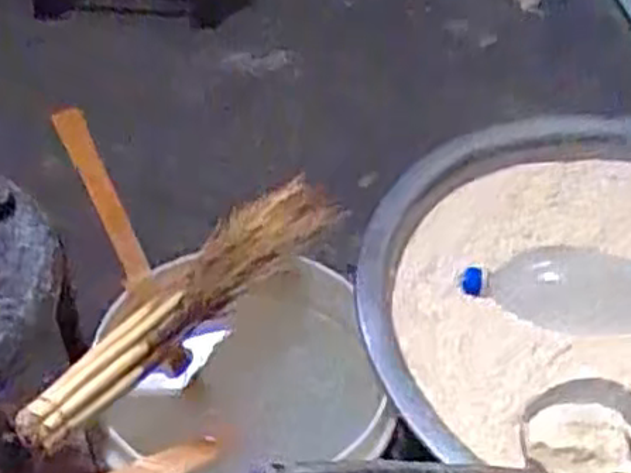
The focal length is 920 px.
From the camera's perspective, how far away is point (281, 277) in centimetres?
83.3

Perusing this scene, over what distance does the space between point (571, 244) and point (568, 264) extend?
0.029 m

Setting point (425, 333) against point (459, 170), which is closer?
point (425, 333)

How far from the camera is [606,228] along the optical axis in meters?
0.911

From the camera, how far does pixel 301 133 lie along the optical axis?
159.1 centimetres

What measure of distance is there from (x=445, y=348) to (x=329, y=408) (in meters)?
0.118

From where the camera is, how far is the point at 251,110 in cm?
161.4

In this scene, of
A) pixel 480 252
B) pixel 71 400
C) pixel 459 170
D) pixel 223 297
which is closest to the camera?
pixel 71 400

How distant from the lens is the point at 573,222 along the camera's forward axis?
2.991 ft

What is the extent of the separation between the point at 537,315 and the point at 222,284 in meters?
0.291

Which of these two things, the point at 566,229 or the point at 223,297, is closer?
the point at 223,297

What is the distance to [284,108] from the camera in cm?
160.5

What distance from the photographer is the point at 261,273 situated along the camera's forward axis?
798 mm

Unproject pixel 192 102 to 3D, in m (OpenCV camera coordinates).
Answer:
(-0.217, -0.237, 1.639)

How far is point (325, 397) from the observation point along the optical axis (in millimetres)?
832

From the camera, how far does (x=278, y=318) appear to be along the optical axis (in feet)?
2.754

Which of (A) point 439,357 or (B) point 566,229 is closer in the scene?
(A) point 439,357

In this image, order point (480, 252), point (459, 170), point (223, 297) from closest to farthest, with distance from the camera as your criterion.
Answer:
1. point (223, 297)
2. point (480, 252)
3. point (459, 170)

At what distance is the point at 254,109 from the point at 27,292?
95.2 cm

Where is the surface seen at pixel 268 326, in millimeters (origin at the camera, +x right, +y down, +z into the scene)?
(-42, 82, 839)

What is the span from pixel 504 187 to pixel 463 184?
0.042 meters

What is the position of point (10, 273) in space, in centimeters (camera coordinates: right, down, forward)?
(-23.6, 2.8, 72.2)

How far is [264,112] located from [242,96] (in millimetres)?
50
